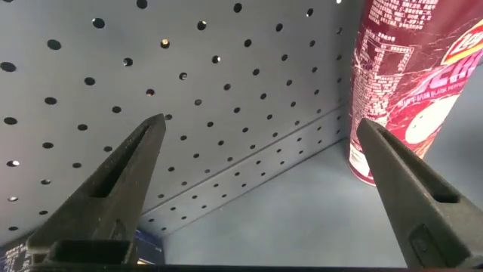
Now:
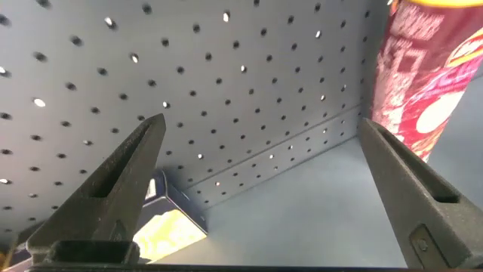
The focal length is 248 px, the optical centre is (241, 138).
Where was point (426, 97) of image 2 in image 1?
[415, 103]
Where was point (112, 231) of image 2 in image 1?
on the gripper
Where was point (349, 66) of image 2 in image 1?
[323, 64]
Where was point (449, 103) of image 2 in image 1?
[442, 108]
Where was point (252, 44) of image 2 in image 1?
[190, 43]
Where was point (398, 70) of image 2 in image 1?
[381, 71]
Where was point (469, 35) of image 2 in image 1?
[471, 25]
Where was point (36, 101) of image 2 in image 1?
out of view
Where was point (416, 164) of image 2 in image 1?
on the gripper
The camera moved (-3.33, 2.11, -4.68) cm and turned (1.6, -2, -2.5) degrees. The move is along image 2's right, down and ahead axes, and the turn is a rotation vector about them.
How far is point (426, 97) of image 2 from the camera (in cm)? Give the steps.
Match in image 1: (415, 103)
Lens distortion: small
Corrected for the turn = (415, 103) rotated by (-1.6, 2, 2.5) degrees = (429, 117)
Shift in y = 117 - 97 = 20 px
Pixels from centre = 117 - 138 = -21 px
Depth = (focal length * move down - pixels from centre * move ahead) / shift = (248 * 2.11 - (-21) * (-4.68)) / 20 = (523.28 - 98.28) / 20 = 425 / 20 = 21.2 cm
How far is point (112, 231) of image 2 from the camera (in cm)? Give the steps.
Match in image 1: it moves with the camera, so can't triangulate
Estimated depth ~ 7.6 cm
